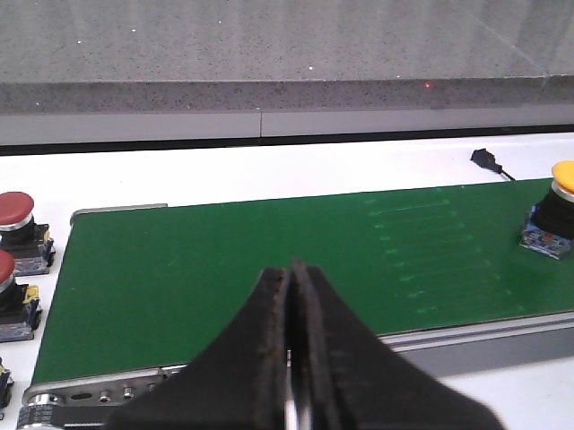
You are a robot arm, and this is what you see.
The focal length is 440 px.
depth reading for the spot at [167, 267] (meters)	0.337
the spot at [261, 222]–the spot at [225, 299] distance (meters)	0.083
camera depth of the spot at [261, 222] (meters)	0.379
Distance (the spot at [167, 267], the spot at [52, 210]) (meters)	0.211
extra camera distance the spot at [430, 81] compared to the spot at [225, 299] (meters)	0.238
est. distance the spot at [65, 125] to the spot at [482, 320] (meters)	0.489
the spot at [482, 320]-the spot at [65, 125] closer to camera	spot at [482, 320]
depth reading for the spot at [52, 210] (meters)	0.471
